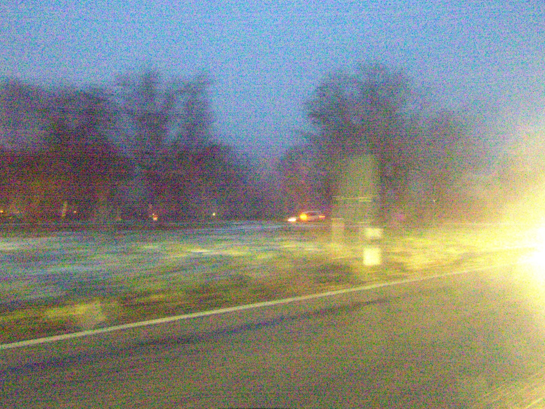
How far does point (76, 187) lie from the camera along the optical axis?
2303 cm

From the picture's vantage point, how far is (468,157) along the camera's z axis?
22.7 metres

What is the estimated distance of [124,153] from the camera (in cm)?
1840

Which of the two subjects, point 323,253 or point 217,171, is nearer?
point 323,253

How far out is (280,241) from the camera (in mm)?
11535

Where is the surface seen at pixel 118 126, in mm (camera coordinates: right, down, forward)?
(-8228, -3973, 17566)

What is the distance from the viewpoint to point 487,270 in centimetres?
807

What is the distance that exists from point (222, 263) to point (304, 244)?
177 inches

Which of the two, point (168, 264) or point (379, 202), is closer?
point (168, 264)

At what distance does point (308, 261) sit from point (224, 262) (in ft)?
6.57

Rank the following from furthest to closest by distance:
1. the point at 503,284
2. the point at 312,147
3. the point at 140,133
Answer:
the point at 140,133 > the point at 312,147 > the point at 503,284

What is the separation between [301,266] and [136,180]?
50.4 ft

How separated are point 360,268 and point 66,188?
76.7ft

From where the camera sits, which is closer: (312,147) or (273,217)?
(312,147)

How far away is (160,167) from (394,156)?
13594 mm

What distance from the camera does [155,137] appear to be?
54.3 feet

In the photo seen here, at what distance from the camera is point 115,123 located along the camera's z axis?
17.4 metres

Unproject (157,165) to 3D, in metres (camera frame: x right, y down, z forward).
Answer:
(-6.37, -2.06, 18.32)

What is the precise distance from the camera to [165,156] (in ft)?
65.5

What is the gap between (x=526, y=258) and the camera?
10014 millimetres

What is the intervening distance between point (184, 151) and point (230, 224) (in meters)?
5.13

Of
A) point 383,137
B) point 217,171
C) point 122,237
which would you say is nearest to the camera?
point 122,237

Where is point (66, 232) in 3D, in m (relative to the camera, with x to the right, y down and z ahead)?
(-8.83, 1.15, 14.00)
